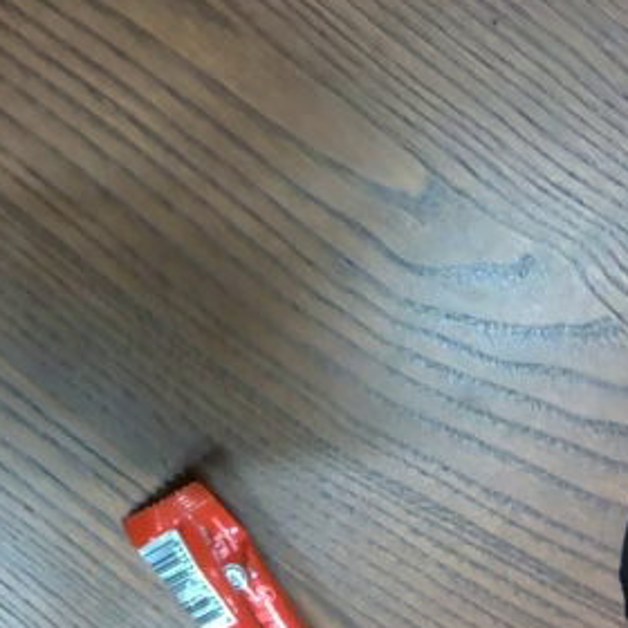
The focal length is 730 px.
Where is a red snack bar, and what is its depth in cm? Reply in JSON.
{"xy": [191, 539], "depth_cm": 21.5}
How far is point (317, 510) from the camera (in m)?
0.222
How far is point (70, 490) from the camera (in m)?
0.226
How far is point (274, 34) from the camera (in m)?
0.211
